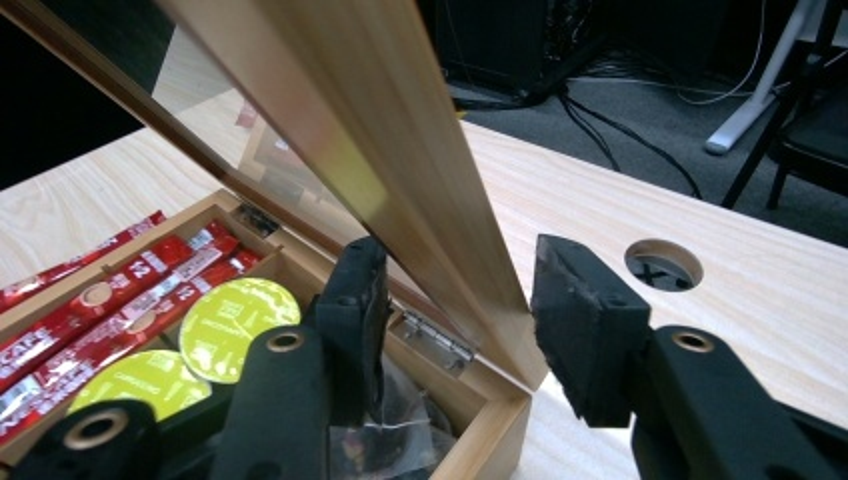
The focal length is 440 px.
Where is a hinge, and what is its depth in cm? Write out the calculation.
Pixel: (447, 353)
Opposite edges: (402, 321), (465, 365)
Span in the image = √((465 − 402)² + (365 − 321)²) = 77 px
Actual span ≈ 3.4 cm
Depth = focal length × actual span ÷ span in the image = 440 × 3.4 ÷ 77 = 19.4 cm
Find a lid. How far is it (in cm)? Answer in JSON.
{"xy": [331, 75], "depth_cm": 4.5}
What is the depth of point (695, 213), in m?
0.339
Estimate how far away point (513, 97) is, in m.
1.765
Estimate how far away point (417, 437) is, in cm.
17.1
